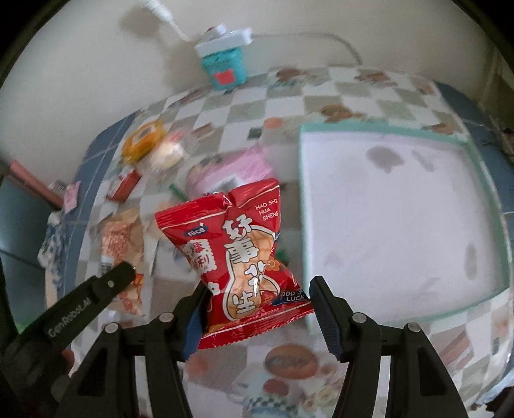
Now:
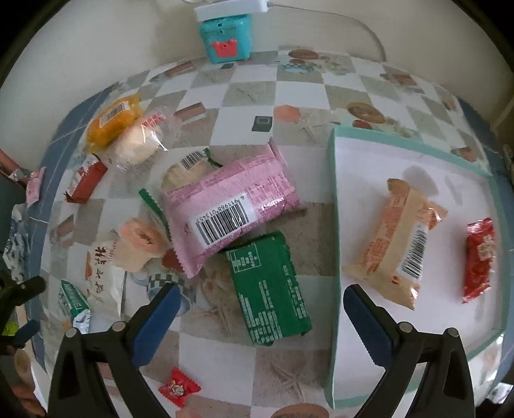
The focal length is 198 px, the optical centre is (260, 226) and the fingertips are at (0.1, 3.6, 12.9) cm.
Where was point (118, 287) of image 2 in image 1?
[150, 255]
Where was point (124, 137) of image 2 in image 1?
[155, 151]
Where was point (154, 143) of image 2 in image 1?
[178, 153]
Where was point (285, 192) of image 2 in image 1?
[262, 174]
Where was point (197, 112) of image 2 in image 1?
[208, 130]
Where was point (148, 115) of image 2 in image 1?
[172, 134]
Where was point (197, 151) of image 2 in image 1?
[209, 157]
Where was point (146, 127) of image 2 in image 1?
[171, 143]
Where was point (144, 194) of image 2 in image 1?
[173, 188]
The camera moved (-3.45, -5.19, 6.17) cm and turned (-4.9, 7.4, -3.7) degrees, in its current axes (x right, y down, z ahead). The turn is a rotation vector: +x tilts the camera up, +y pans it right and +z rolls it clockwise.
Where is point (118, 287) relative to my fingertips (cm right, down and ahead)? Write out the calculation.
Match in image 1: (150, 255)
Lens distortion: too large to triangulate
Estimated depth ≈ 14.5 cm
Right of the camera ≈ -13.5 cm
Down from the camera ≈ 5.8 cm
From the fingertips = (right, down, depth) − fingertips = (-13.5, 5.8, 14.5) − (0.1, 3.6, 12.9) = (-13.6, 2.2, 1.6) cm
Between the fingers? no
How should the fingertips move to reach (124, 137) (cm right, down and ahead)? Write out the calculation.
Match in image 1: (155, 151)
Lens distortion: too large to triangulate
Estimated depth ≈ 15.5 cm
Right of the camera ≈ -14.2 cm
Down from the camera ≈ -9.3 cm
From the fingertips = (right, down, depth) − fingertips = (-14.2, -9.3, 15.5) − (0.1, 3.6, 12.9) = (-14.3, -12.9, 2.6) cm
Between the fingers? no
